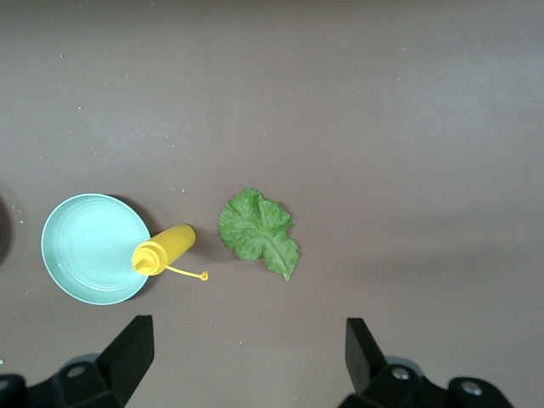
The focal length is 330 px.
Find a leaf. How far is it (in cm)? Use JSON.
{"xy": [253, 223], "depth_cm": 55.6}
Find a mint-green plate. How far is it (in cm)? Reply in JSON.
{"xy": [91, 235], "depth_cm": 58.0}
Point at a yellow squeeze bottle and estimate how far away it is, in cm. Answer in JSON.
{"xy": [154, 257], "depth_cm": 42.7}
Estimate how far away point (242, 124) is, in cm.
54.5
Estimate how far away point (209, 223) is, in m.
0.572
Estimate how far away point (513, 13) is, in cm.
50.0
